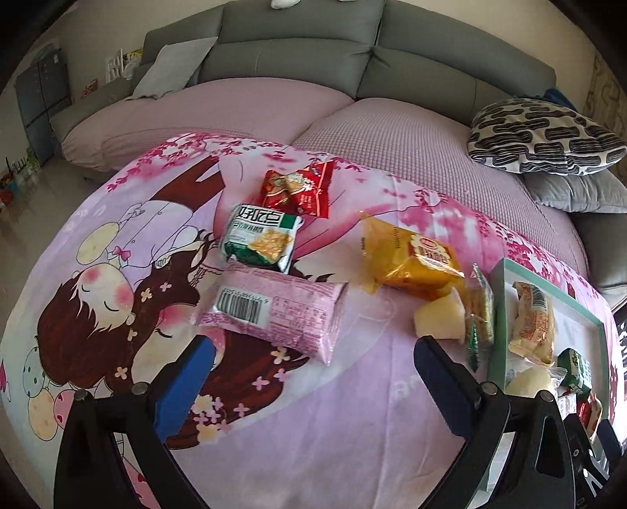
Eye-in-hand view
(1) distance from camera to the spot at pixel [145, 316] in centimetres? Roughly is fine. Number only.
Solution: 17
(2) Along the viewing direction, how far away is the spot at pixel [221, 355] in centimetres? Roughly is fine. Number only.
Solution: 16
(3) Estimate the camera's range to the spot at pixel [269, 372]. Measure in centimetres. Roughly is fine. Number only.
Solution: 16
